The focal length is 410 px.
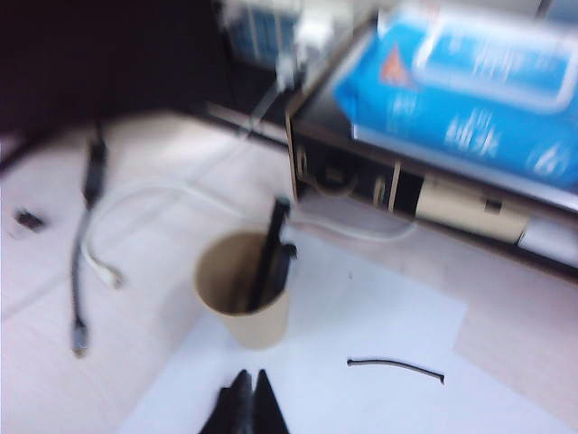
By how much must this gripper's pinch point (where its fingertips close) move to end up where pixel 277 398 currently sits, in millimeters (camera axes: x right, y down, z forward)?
(-5, 114, 245)

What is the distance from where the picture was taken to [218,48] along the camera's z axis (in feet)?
1.413

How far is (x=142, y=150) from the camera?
531 millimetres

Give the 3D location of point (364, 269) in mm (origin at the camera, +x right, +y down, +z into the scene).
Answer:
(69, 54, 406)

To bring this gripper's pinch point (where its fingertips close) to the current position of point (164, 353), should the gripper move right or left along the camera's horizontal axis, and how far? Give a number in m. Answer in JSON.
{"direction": "left", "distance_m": 0.107}

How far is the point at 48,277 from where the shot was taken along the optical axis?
1.398ft

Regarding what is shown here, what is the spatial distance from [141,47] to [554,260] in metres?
0.438

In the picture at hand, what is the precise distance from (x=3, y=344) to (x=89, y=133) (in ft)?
0.951

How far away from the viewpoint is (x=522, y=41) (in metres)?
0.327

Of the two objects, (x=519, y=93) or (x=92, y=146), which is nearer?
(x=519, y=93)

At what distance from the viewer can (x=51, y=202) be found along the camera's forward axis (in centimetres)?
48.8

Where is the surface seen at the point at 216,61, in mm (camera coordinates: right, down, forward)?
(-84, -166, 442)

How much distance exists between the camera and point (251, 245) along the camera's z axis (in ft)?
1.112

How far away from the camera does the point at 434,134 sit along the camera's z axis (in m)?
0.313

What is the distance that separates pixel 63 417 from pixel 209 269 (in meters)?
0.177

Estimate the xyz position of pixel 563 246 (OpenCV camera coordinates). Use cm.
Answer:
(22.2, 2.5, 34.0)

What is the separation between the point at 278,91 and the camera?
0.575 m

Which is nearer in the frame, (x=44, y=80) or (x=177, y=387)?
(x=177, y=387)

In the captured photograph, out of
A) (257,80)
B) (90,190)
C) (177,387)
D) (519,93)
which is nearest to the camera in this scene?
(519,93)

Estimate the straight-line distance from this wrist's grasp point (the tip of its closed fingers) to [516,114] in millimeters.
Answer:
272

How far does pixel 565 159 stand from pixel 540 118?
0.032 m

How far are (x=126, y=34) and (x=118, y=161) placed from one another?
0.552ft

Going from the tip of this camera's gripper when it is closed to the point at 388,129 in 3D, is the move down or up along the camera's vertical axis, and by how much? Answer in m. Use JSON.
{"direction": "up", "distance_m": 0.107}

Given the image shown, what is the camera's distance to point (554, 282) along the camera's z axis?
385mm

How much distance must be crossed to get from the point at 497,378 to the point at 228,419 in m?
0.329

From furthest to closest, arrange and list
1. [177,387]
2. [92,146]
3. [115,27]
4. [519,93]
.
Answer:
[92,146]
[115,27]
[177,387]
[519,93]

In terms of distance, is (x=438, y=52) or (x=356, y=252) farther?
(x=356, y=252)
